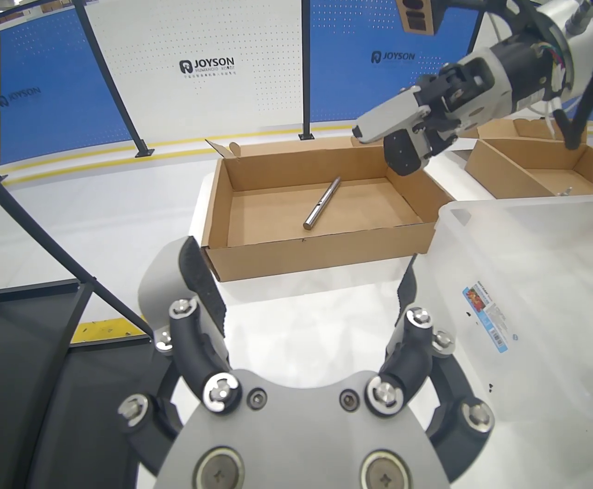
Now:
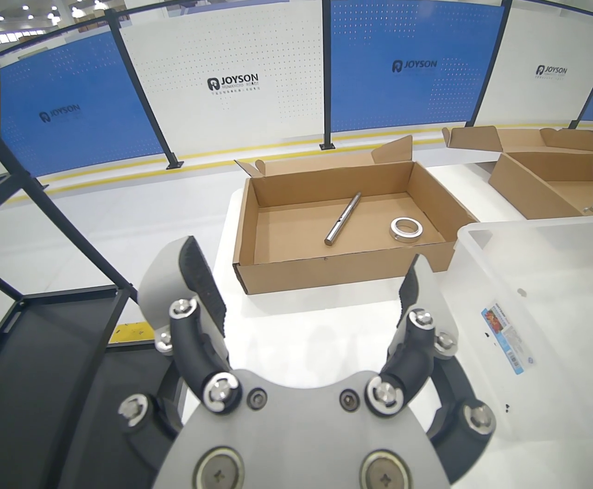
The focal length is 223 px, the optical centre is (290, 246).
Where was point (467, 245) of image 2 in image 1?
[449, 224]
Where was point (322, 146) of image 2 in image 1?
[301, 136]
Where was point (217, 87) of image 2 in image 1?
[189, 70]
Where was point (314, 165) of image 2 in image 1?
[291, 147]
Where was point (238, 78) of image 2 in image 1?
[212, 61]
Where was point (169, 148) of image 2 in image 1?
[138, 135]
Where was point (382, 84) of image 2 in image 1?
[361, 75]
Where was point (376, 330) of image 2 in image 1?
[357, 314]
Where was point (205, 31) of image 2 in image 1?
[177, 10]
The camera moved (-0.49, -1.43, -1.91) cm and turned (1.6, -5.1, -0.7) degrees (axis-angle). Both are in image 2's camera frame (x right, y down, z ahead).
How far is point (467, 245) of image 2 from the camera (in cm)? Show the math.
Match in image 1: (449, 224)
Lens distortion: too large to triangulate
Estimated depth ≈ 22.4 cm
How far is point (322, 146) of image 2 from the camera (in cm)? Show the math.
Match in image 1: (301, 136)
Lens distortion: small
With the camera's turn undone = (301, 136) rotated by (-1.6, 5.1, 0.7) degrees = (322, 143)
Shift in y = 143 - 146 = -3 px, too small to triangulate
Estimated depth ≈ 172.6 cm
